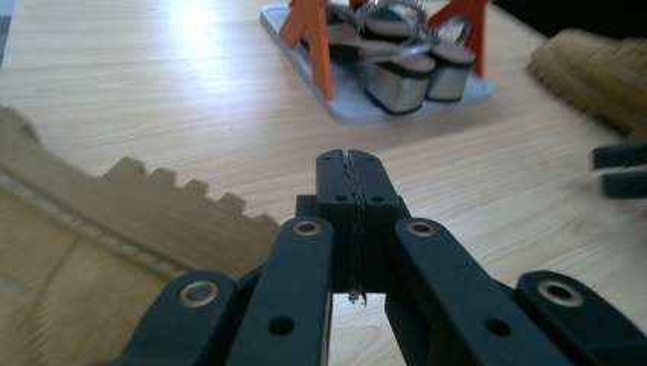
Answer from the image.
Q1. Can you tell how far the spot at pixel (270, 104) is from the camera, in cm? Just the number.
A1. 34.4

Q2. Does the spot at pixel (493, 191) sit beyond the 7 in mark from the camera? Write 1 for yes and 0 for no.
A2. 1

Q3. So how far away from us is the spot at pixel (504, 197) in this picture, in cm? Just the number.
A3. 31.6

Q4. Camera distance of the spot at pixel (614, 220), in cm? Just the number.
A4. 32.3

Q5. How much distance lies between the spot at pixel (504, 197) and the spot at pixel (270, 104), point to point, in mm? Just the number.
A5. 249

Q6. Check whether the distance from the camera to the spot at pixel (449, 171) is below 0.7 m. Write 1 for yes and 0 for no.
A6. 1

